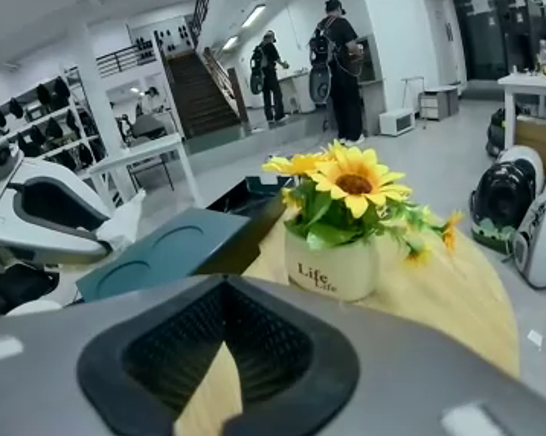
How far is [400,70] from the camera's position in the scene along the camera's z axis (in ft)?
8.120

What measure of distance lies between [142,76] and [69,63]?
59.56 inches

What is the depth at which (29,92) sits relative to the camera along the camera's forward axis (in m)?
1.466

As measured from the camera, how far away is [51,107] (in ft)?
5.562

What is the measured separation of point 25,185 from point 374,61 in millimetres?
3330

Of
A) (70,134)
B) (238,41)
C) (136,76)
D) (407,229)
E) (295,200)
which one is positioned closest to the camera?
(407,229)

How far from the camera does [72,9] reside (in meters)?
1.472

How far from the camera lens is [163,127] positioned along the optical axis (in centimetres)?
290.7

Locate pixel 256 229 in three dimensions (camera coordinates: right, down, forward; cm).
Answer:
(-2.7, 2.0, 39.8)

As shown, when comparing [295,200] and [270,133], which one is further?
[270,133]

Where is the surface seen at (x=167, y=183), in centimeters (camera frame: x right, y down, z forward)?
(-152.1, -45.6, 306.1)

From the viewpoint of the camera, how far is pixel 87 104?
215.3 centimetres

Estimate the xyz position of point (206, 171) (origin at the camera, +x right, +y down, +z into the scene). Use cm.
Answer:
(-94.4, -65.1, 315.1)

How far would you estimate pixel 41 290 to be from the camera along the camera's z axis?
82.4 centimetres

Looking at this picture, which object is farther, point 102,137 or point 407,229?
point 102,137

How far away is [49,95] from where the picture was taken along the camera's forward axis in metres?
1.609

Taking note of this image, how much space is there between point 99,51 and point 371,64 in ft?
15.341

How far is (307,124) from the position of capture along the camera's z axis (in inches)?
138.58

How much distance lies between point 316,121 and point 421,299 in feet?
12.225

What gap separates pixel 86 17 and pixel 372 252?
3.845 metres

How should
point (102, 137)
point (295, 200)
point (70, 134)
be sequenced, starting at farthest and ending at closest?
1. point (102, 137)
2. point (70, 134)
3. point (295, 200)

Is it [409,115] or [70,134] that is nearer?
[70,134]

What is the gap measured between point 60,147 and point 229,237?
3.023m
